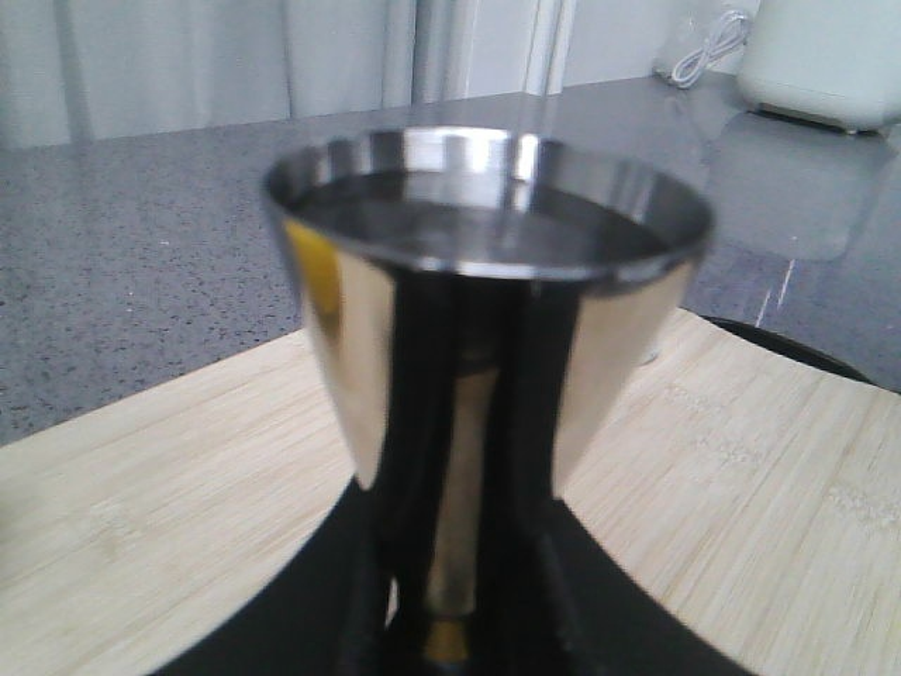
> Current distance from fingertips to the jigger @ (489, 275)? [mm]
roughly 70 mm
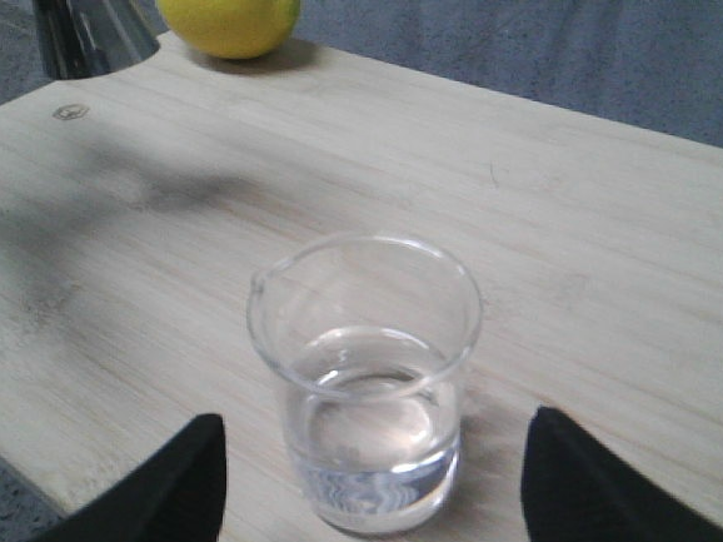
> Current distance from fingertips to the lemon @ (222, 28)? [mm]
roughly 283 mm
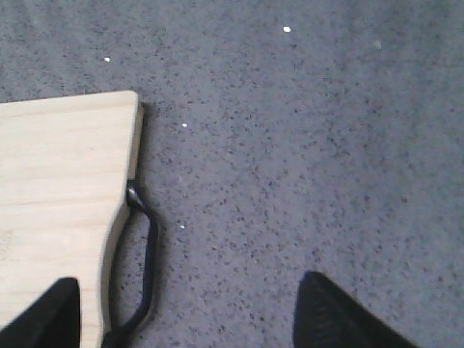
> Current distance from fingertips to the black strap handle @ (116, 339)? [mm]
roughly 135 mm
